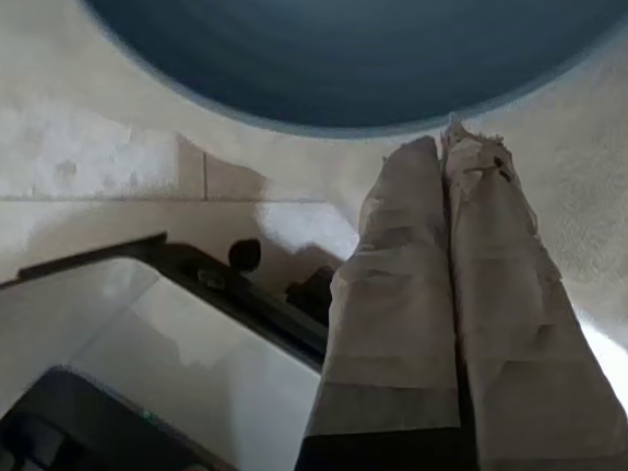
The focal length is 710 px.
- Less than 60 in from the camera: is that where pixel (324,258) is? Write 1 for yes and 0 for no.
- 1
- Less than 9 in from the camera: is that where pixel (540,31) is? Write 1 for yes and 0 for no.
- 1
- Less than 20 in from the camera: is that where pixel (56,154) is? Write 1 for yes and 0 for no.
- 0
